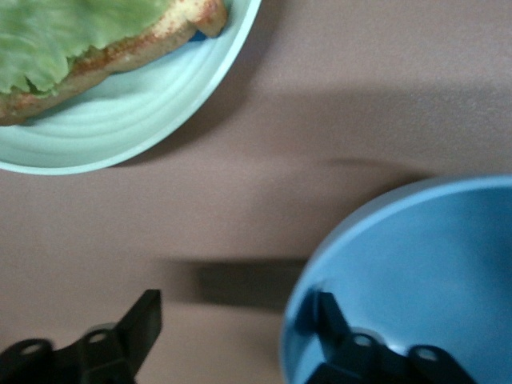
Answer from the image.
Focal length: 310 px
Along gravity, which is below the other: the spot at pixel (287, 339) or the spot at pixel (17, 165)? spot at pixel (17, 165)
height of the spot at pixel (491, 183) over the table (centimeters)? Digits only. 4.8
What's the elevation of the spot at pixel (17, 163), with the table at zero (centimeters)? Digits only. 2.6
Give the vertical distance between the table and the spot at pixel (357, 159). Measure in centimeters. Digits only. 0.0
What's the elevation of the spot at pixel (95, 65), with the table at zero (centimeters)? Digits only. 2.9
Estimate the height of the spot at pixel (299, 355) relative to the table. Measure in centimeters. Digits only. 4.4
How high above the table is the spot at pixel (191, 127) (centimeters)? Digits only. 0.0
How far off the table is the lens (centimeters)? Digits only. 14.8
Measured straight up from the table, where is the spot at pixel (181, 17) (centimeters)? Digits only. 2.6
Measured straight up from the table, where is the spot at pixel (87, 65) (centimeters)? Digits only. 3.2
